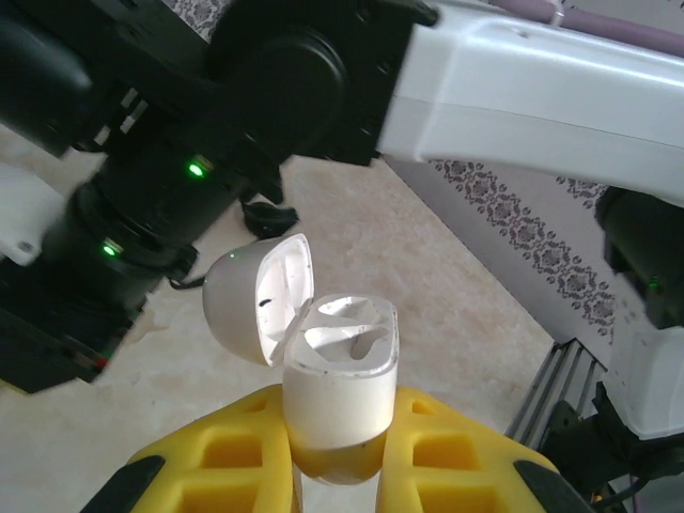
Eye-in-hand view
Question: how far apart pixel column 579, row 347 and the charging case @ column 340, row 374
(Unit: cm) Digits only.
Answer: 80.4

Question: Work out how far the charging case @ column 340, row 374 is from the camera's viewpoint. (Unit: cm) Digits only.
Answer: 6.7

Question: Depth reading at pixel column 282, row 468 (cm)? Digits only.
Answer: 6.1

